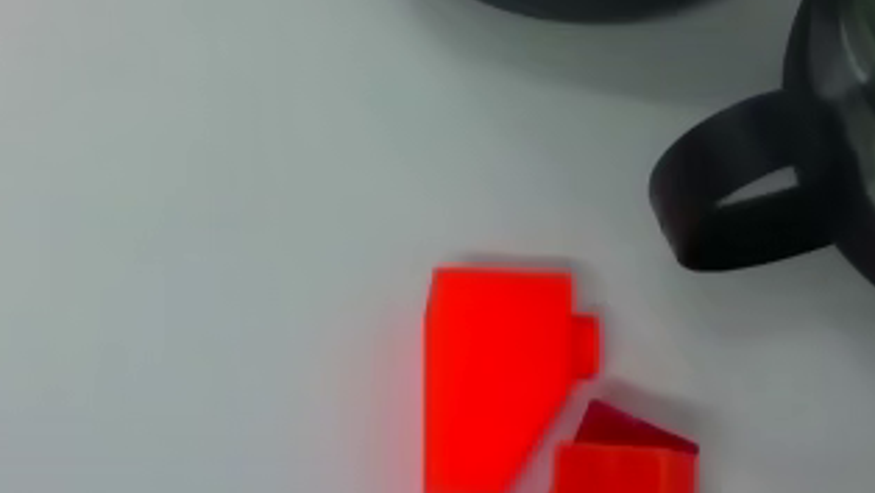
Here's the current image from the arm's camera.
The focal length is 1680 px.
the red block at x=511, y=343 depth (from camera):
22.9cm
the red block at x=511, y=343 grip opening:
1.9cm
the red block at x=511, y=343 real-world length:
3.1cm
